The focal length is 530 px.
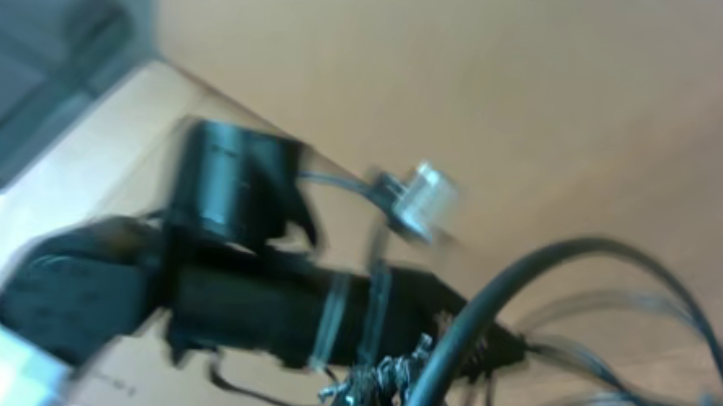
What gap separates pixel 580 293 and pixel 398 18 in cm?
45.9

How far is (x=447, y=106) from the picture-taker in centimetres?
85.8

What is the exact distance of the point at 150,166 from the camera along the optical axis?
1.068 meters

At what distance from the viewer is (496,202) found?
3.279 ft

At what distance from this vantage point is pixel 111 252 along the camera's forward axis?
0.905 feet

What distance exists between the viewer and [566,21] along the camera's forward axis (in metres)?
0.653

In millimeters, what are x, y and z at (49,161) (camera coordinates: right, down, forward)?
(-578, -77, 1022)

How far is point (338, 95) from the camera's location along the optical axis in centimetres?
95.6

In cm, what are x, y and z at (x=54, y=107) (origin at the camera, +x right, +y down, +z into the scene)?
(-210.4, -65.5, 377.3)

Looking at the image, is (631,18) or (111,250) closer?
(111,250)

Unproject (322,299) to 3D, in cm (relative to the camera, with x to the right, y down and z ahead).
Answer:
(-2.1, 5.3, 29.2)

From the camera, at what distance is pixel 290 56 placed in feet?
3.060

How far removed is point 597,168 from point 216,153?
2.132 feet

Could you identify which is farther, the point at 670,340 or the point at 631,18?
the point at 631,18

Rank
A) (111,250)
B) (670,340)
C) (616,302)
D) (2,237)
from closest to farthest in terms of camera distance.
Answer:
(111,250), (670,340), (616,302), (2,237)

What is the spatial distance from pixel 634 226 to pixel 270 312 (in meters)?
0.493

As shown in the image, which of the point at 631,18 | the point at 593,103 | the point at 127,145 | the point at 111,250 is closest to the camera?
the point at 111,250

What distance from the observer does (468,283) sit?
0.996m

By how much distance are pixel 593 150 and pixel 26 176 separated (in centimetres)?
99.0

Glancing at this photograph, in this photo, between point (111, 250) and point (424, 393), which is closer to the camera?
point (424, 393)

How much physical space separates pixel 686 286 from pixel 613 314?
0.096 meters

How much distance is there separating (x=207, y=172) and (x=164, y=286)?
6.4 cm

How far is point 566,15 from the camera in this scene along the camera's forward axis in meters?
0.645
